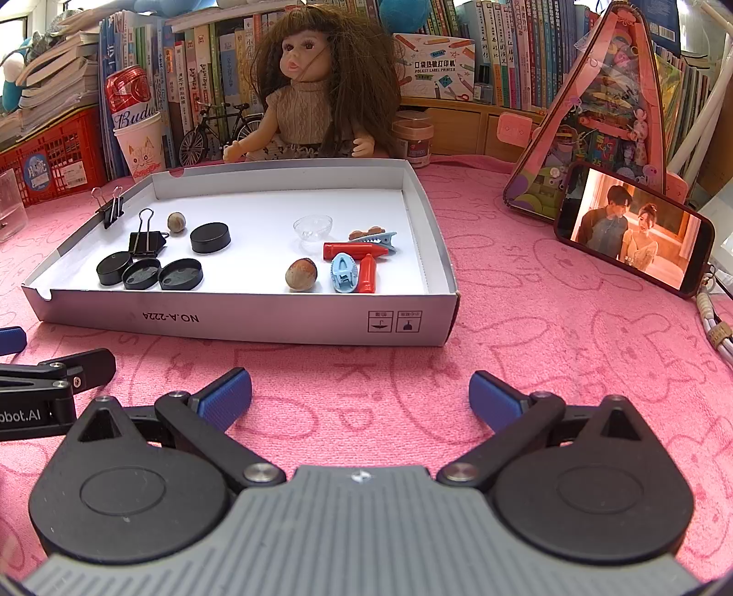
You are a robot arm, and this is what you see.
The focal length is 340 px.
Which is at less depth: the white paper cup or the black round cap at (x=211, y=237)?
the black round cap
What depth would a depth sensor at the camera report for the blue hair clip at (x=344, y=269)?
21.5 cm
